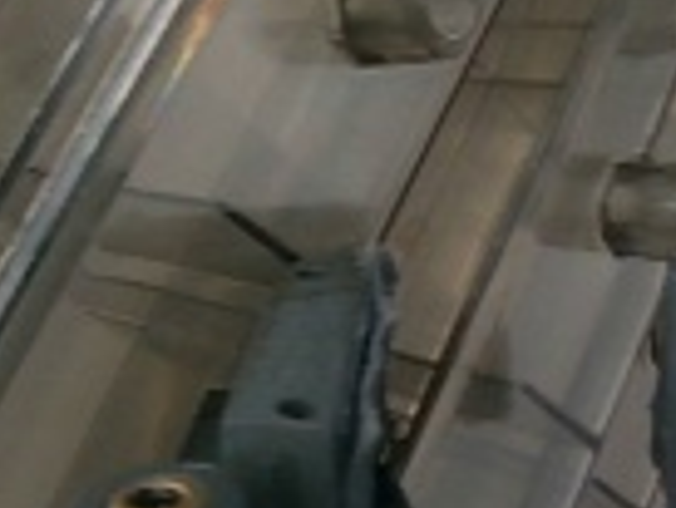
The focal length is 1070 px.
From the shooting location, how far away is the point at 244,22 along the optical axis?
9.3cm

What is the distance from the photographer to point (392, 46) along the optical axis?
91mm

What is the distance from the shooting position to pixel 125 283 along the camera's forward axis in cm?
7.9

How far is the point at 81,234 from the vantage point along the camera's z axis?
0.274 ft

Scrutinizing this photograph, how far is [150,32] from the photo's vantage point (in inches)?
3.45

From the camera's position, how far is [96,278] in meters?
0.078

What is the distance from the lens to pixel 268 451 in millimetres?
72

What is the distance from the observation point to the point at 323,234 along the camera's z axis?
91 mm
